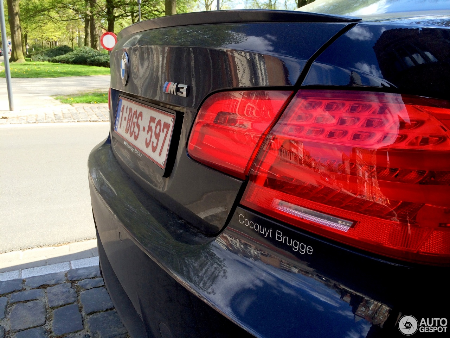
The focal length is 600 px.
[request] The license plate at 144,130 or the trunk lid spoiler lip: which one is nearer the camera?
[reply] the trunk lid spoiler lip
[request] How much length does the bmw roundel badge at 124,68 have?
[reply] 0.08 m
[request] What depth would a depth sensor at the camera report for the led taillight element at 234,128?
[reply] 1.11 m
